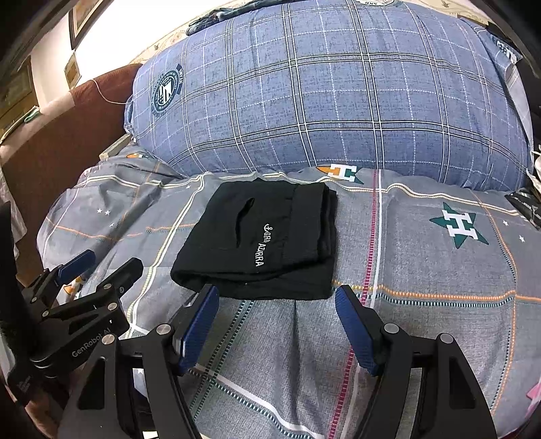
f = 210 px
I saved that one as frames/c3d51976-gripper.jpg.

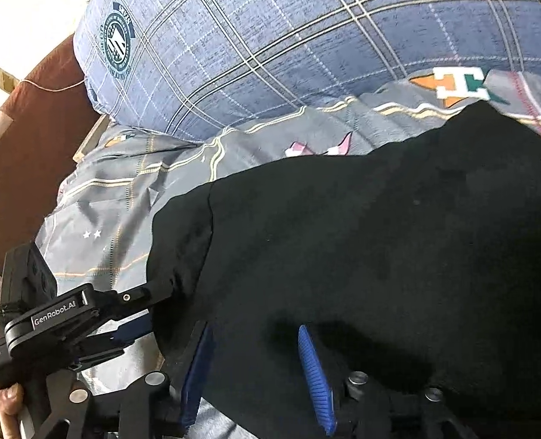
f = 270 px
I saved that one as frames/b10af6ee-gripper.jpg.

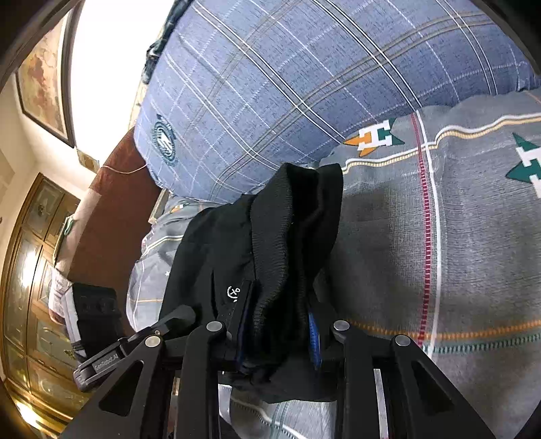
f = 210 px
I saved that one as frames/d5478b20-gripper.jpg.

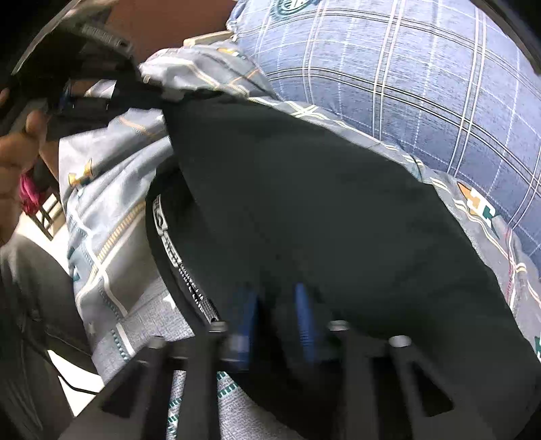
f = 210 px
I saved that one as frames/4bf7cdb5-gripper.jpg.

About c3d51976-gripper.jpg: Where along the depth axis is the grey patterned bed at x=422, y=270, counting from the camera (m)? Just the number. 0.198
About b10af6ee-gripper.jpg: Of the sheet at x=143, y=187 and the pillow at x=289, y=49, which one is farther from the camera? sheet
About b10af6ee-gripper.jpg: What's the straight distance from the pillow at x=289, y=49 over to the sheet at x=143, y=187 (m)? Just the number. 0.350
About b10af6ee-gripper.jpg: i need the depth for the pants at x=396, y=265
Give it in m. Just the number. 0.124
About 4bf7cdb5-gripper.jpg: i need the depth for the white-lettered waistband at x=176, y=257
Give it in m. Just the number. 0.136
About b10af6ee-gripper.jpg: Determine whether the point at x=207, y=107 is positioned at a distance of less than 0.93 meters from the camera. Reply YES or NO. YES
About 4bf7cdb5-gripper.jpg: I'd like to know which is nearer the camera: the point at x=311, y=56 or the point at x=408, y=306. point at x=408, y=306
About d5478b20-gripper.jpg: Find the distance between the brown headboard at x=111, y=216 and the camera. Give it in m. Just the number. 0.650
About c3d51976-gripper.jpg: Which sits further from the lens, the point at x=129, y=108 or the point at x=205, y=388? point at x=129, y=108
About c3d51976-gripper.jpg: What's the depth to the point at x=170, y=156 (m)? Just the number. 0.550
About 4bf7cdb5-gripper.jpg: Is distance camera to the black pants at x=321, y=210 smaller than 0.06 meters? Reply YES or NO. NO
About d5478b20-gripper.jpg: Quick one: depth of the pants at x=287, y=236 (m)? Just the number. 0.116
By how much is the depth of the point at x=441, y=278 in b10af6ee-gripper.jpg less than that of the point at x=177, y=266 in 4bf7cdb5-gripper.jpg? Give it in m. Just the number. 0.027
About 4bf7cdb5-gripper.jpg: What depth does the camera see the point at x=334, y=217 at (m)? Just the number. 0.121
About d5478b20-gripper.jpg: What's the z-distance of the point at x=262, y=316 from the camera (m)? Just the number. 0.101
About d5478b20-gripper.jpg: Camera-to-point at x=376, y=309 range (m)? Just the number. 0.153
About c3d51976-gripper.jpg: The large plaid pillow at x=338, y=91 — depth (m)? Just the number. 0.337
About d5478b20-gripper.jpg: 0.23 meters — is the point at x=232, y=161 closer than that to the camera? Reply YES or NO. NO
